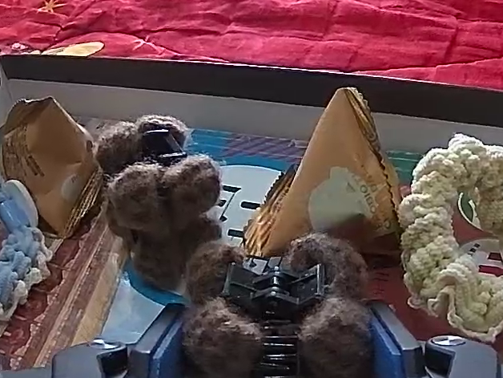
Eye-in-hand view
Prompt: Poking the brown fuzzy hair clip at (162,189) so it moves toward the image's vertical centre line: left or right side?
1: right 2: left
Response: 2

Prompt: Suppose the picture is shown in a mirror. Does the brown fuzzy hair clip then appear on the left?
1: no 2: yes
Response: 1

